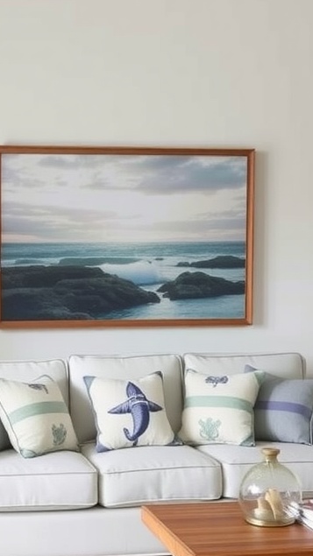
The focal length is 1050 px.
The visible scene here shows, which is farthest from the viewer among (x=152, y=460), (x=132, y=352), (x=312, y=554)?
(x=132, y=352)

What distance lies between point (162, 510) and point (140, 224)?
7.09ft

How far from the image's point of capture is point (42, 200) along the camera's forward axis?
5.46 m

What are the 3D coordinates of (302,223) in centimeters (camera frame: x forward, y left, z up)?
(577, -79, 30)

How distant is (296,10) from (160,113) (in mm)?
943

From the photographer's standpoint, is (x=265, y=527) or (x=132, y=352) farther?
(x=132, y=352)

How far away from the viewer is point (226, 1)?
18.6 feet

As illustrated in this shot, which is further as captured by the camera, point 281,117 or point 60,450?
point 281,117

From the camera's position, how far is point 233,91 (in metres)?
5.68

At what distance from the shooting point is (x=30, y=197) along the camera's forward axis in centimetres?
544

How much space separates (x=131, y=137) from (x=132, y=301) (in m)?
0.87

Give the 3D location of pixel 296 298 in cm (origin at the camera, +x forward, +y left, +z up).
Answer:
(576, -77, -11)

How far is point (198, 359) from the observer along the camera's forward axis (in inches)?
202

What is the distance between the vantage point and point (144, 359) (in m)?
5.07

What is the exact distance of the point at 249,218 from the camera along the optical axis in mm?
5681

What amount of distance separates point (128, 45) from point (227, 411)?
6.69ft

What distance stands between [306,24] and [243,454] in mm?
2492

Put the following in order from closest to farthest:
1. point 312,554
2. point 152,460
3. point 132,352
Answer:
point 312,554 < point 152,460 < point 132,352

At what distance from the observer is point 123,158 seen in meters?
5.54

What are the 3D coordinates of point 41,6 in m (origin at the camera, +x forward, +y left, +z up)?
(5.47, 0.59, 1.40)

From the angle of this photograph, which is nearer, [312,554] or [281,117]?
[312,554]

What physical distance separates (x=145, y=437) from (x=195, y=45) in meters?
2.19

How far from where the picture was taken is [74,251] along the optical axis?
18.0 feet
